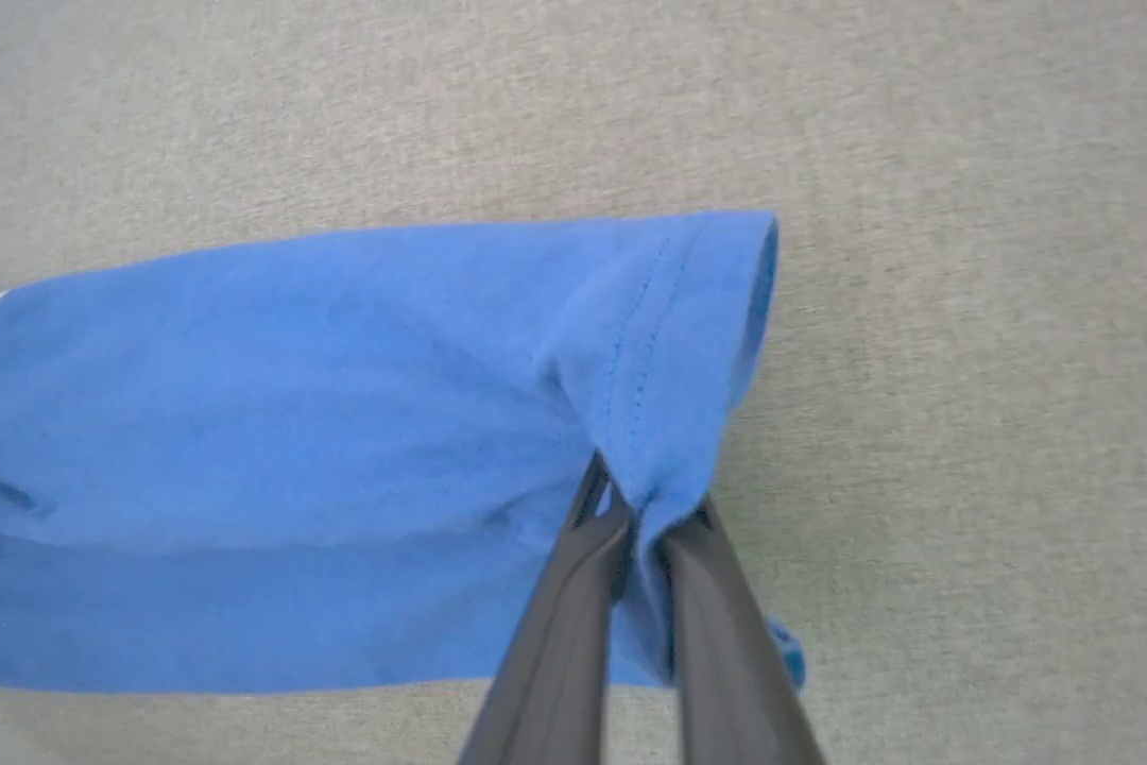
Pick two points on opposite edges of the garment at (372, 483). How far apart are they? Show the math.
True size ≈ 13.8 cm
Edges: (360, 231), (382, 684)
Apparent size = √((382 - 360)² + (684 - 231)²) = 454 px
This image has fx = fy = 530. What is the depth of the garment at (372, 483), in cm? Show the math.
Depth = focal length · true size / apparent size = 530 · 13.8 / 454 = 16.1 cm
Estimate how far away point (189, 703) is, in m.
0.171
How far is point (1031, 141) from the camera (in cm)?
14.2
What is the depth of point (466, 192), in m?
0.166
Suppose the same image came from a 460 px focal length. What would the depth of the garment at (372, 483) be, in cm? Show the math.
Depth = focal length · true size / apparent size = 460 · 13.8 / 454 = 14.0 cm
